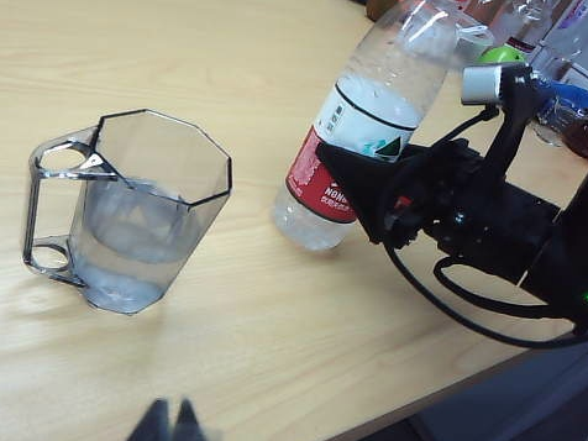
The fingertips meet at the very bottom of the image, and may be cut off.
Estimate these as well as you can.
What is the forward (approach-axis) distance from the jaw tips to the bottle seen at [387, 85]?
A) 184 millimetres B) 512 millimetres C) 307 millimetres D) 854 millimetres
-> C
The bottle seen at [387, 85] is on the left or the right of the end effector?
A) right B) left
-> A
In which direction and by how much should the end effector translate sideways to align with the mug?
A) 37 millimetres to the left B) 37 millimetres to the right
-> A
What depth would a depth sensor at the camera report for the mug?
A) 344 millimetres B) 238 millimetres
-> A
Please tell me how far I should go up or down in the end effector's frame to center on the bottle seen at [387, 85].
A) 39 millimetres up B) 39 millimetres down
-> B
